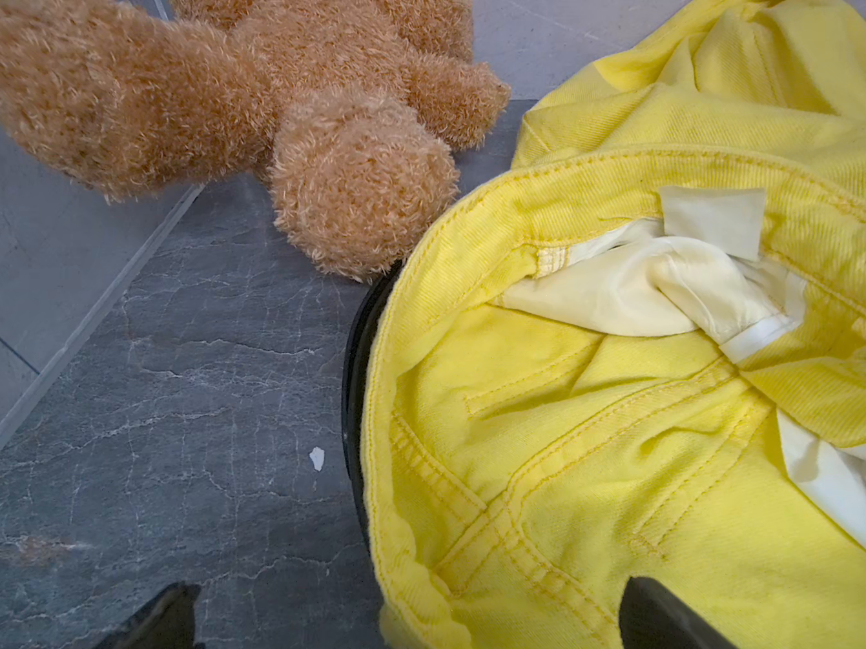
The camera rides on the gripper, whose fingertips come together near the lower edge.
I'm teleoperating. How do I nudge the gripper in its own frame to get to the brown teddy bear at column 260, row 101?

left 8.0 centimeters / up 10.3 centimeters / forward 20.5 centimeters

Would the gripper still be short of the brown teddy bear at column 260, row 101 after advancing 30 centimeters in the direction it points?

no

